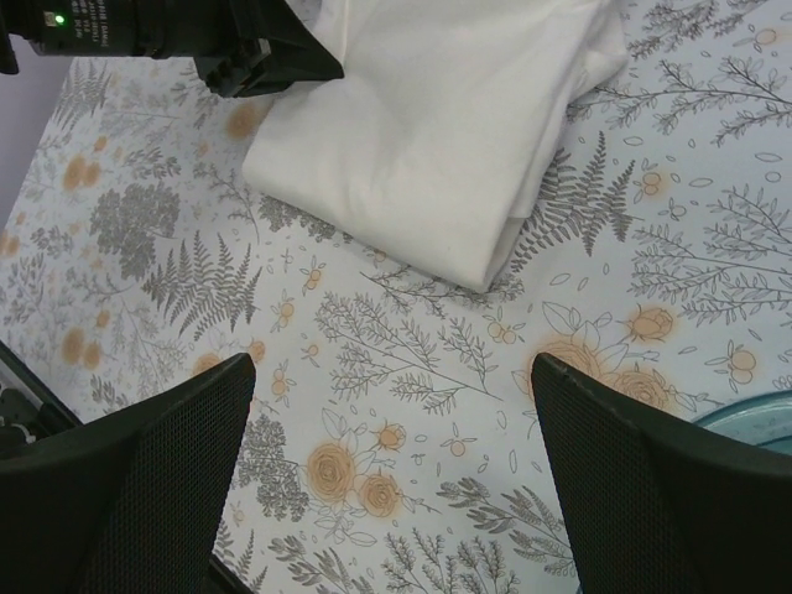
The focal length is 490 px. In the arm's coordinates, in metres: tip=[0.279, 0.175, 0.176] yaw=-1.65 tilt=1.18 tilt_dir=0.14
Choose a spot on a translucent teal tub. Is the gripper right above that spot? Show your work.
Translucent teal tub: at (757, 421)
Where the gripper would land: (524, 394)
Error right in the picture ~ 0.101 m
Error up in the picture ~ -0.017 m
Picture right, in the arm's axes = (cos(yaw), sin(yaw)) = (cos(-1.65), sin(-1.65)) = (-0.079, -0.997)
Picture up, in the arm's axes = (-sin(yaw), cos(yaw)) = (0.997, -0.079)
Move = error right * picture right + error up * picture up = 0.101 * (-0.079, -0.997) + (-0.017) * (0.997, -0.079) = (-0.025, -0.099) m
Target = tip + move = (0.279, 0.175) + (-0.025, -0.099) = (0.254, 0.076) m
Distance to move = sqrt((-0.025)**2 + (-0.099)**2) = 0.102 m
Lined up (within 0.02 m)? 0.102 >= 0.02, so no
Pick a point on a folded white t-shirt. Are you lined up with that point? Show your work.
Folded white t-shirt: at (432, 136)
Where the gripper would land: (524, 394)
Error right in the picture ~ -0.034 m
Error up in the picture ~ 0.155 m
Picture right, in the arm's axes = (cos(yaw), sin(yaw)) = (cos(-1.65), sin(-1.65)) = (-0.079, -0.997)
Picture up, in the arm's axes = (-sin(yaw), cos(yaw)) = (0.997, -0.079)
Move = error right * picture right + error up * picture up = -0.034 * (-0.079, -0.997) + 0.155 * (0.997, -0.079) = (0.157, 0.022) m
Target = tip + move = (0.279, 0.175) + (0.157, 0.022) = (0.436, 0.197) m
Distance to move = sqrt(0.157**2 + 0.022**2) = 0.159 m
Lined up (within 0.02 m)? 0.159 >= 0.02, so no
